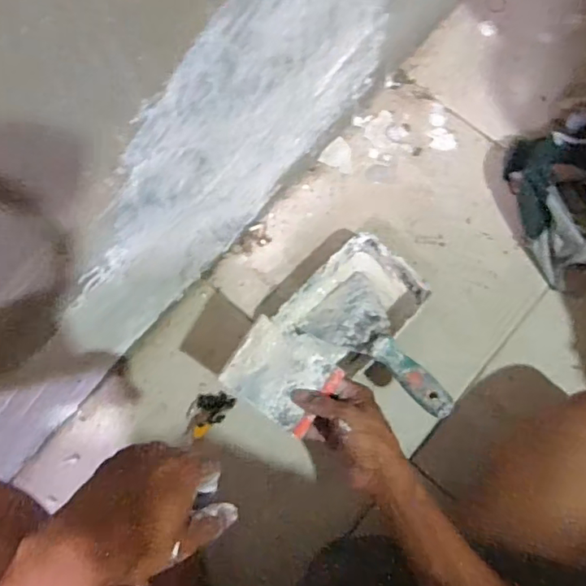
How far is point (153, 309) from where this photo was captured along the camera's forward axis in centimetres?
63.0

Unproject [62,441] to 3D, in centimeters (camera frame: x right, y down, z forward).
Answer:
(-27.4, 17.6, 62.4)

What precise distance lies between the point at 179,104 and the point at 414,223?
372mm

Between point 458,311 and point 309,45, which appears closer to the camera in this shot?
point 309,45

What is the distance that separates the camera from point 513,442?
0.554 metres

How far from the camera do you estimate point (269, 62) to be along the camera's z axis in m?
0.488

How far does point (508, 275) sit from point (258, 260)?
316 mm

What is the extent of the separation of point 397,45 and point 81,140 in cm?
49.3

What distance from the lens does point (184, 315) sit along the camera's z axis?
0.659 metres

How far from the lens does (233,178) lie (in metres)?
0.582

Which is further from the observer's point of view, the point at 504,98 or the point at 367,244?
the point at 504,98

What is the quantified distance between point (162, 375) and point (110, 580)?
0.362 m

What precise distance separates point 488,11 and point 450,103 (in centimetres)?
15.6

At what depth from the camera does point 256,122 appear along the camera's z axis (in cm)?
54.0

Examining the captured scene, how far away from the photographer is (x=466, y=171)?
710mm

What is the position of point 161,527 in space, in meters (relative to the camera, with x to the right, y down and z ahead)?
(-0.077, 0.137, 0.308)

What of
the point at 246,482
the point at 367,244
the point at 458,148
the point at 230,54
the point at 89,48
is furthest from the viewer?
the point at 458,148

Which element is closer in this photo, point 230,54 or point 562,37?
point 230,54

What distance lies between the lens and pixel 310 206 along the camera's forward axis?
0.698m

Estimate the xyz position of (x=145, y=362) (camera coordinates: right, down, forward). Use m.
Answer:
(-0.179, 0.084, 0.641)

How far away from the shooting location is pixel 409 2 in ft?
2.100

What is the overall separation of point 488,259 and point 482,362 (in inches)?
5.14

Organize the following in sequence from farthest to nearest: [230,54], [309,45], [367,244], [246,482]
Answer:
[367,244] > [246,482] > [309,45] > [230,54]
